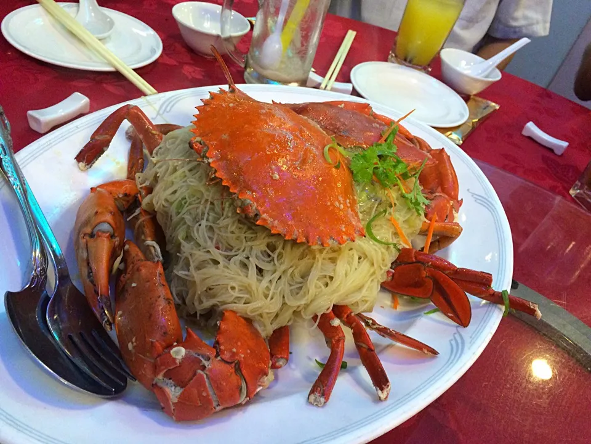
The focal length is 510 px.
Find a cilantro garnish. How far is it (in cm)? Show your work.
Pixel: (388, 170)
Edges: (339, 150), (428, 203)
Size in the image = √((428 - 339)² + (203 - 150)²) = 104 px
Real size ≈ 9.2 cm
Distance from the camera = focal length · real size / size in the image = 510 · 9.2 / 104 = 45.1 cm
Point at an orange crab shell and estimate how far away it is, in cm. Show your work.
Pixel: (277, 168)
Edges: (202, 100), (354, 238)
Size in the image = √((354 - 202)² + (238 - 100)²) = 205 px
Real size ≈ 16.2 cm
Distance from the camera = focal length · real size / size in the image = 510 · 16.2 / 205 = 40.3 cm
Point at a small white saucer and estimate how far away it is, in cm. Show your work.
Pixel: (410, 92)
Edges: (352, 69), (468, 116)
Size in the image = √((468 - 352)² + (116 - 69)²) = 125 px
Real size ≈ 16.6 cm
Distance from the camera = focal length · real size / size in the image = 510 · 16.6 / 125 = 67.7 cm
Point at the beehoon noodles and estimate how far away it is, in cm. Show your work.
Pixel: (260, 253)
Edges: (144, 204), (381, 280)
Size in the image = √((381 - 144)² + (280 - 204)²) = 249 px
Real size ≈ 20.2 cm
Distance from the camera = focal length · real size / size in the image = 510 · 20.2 / 249 = 41.4 cm
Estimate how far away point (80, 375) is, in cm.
30.8
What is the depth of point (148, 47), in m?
0.609
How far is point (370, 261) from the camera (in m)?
0.433
